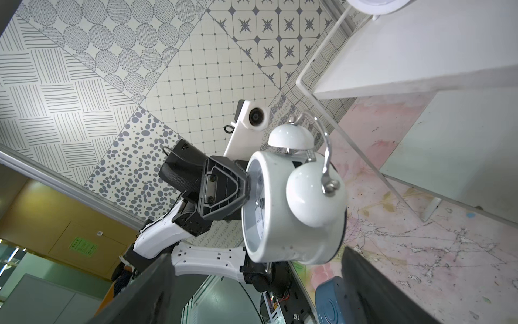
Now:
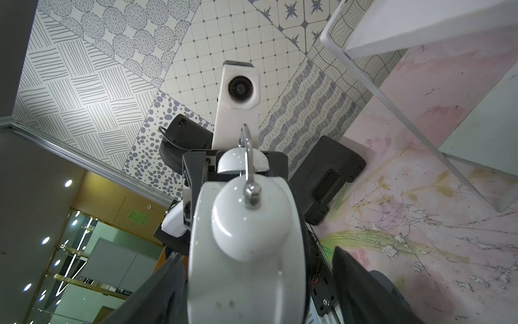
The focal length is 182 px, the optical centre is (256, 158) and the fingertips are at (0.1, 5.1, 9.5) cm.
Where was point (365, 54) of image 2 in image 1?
[330, 97]
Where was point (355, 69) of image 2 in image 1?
[320, 107]
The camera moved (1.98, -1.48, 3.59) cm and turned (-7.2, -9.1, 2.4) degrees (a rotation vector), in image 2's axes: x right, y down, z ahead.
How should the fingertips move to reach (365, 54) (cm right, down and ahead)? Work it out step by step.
Same point in image 1: (330, 97)
Lens distortion: small
Without the rotation = (330, 97) rotated by (7.2, 9.1, -2.4) degrees = (368, 59)
Shift in y = 59 - 54 = 5 px, too small to triangulate
Estimated depth ~ 14.7 cm
Right of the camera ~ 8.9 cm
Down from the camera ~ -7.9 cm
From the fingertips = (right, down, depth) - fingertips = (8.9, -7.9, 14.7) - (0.1, 5.1, 9.5) = (8.8, -13.0, 5.2) cm
If I closed now, would that point be between the fingertips? no
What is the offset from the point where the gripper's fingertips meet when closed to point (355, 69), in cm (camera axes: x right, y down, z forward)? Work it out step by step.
Same point in image 1: (320, 107)
Lens distortion: small
Without the rotation = (320, 107) rotated by (7.2, 9.1, -2.4) degrees = (356, 73)
Shift in y = 73 - 69 = 4 px, too small to triangulate
Estimated depth ~ 16.9 cm
Right of the camera ~ 9.2 cm
Down from the camera ~ -7.8 cm
From the fingertips = (right, down, depth) - fingertips = (9.2, -7.8, 16.9) - (0.1, 5.1, 9.5) = (9.1, -12.9, 7.4) cm
If I closed now, would that point be between the fingertips? no
